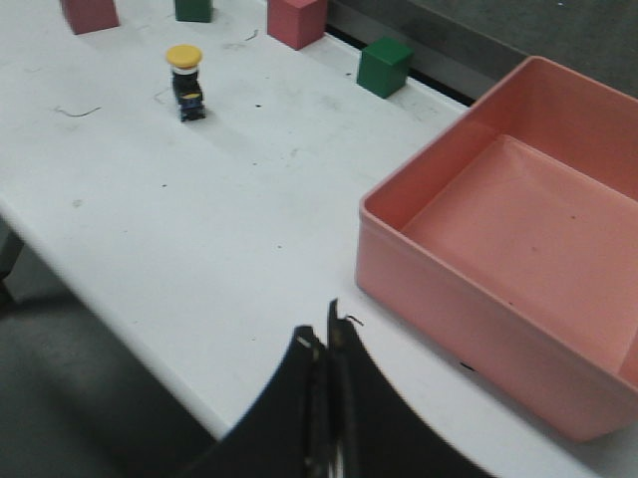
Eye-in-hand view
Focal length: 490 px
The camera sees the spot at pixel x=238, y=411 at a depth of 15 inches.
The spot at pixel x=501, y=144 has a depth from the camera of 23 inches.
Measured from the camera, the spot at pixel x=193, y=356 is 16 inches away.
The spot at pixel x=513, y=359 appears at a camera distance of 14 inches.
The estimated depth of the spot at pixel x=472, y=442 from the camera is 14 inches.
